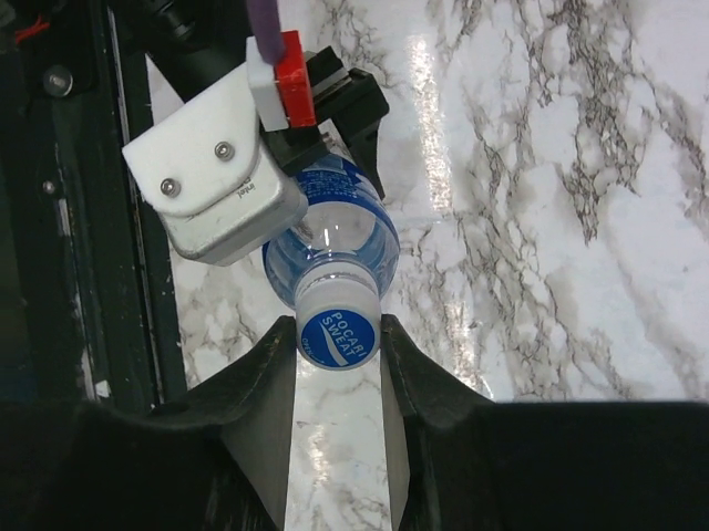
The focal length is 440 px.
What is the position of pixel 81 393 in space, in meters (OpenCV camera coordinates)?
(-0.275, 0.125, 0.429)

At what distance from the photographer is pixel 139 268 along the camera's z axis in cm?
42.4

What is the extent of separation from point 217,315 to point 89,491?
1.286 ft

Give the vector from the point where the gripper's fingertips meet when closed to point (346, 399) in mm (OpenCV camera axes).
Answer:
(-4, 102, 251)

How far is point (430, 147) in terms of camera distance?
379 mm

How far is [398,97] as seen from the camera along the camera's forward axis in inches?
14.96

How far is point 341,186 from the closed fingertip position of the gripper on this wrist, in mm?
65

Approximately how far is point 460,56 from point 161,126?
0.315m

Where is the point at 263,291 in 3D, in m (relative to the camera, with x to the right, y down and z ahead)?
(-0.088, 0.022, 0.404)

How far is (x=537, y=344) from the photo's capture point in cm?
37.7

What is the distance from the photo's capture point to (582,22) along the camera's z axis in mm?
359

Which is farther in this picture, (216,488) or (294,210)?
(294,210)

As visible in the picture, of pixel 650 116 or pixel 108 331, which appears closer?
pixel 650 116

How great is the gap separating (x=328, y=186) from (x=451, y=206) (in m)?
0.219

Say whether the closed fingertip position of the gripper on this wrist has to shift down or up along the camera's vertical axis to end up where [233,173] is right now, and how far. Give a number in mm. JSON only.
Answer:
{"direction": "up", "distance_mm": 47}

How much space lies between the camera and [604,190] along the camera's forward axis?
364 millimetres

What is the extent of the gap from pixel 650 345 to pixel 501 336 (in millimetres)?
125

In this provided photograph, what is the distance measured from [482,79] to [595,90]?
0.094m

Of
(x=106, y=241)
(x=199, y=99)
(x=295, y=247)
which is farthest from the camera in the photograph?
(x=106, y=241)

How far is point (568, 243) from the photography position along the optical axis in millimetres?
370

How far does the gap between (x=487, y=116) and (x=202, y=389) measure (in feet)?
1.166

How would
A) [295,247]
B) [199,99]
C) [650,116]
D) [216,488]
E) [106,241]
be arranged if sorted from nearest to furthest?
[216,488]
[199,99]
[295,247]
[650,116]
[106,241]

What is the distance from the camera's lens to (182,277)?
413 mm

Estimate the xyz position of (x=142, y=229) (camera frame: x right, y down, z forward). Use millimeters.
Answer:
(-210, -37, 422)

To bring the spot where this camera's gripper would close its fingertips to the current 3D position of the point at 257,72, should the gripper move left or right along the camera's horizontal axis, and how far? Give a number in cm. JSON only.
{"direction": "left", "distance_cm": 1.8}

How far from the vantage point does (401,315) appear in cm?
39.0

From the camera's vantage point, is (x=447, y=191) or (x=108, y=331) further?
(x=108, y=331)
